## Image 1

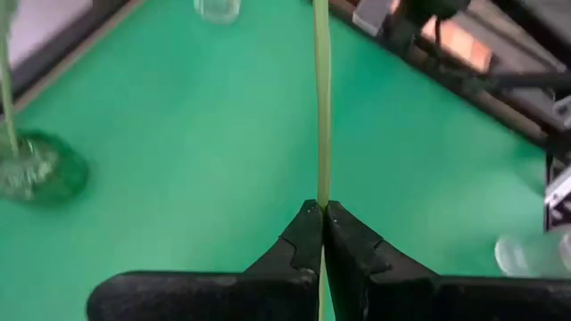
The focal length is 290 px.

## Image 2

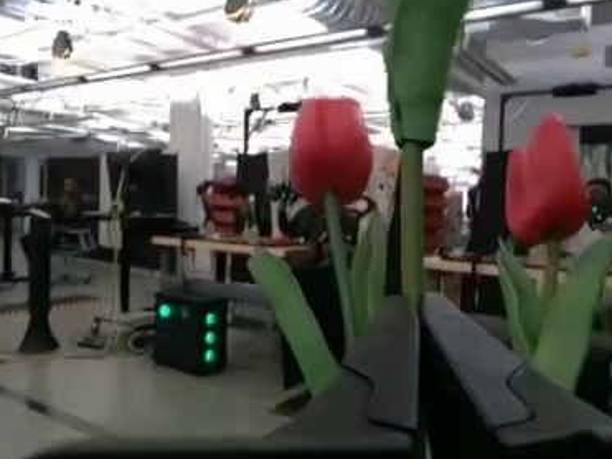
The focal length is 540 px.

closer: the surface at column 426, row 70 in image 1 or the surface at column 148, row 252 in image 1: the surface at column 148, row 252 in image 1
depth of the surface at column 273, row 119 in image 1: 39 centimetres
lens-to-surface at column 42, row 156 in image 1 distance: 25 centimetres
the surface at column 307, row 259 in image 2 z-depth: 349 centimetres
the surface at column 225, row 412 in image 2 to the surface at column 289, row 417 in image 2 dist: 34 centimetres
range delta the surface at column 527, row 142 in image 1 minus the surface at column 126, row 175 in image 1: 23 centimetres
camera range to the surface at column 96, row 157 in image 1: 31 centimetres
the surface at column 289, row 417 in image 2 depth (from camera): 278 centimetres
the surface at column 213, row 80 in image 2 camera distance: 496 centimetres
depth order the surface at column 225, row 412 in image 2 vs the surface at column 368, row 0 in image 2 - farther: the surface at column 368, row 0 in image 2
